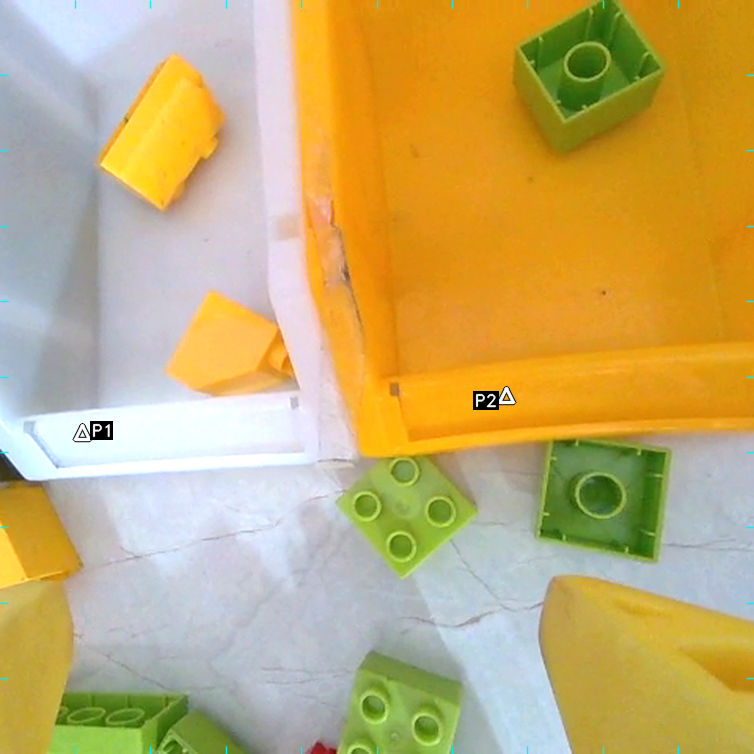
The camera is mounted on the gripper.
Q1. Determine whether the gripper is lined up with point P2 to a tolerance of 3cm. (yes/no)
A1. No.

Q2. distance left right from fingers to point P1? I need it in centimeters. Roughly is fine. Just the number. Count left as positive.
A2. +7

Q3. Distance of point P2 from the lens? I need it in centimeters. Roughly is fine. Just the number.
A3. 16

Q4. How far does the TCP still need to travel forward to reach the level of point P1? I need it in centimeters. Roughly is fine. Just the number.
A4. 11

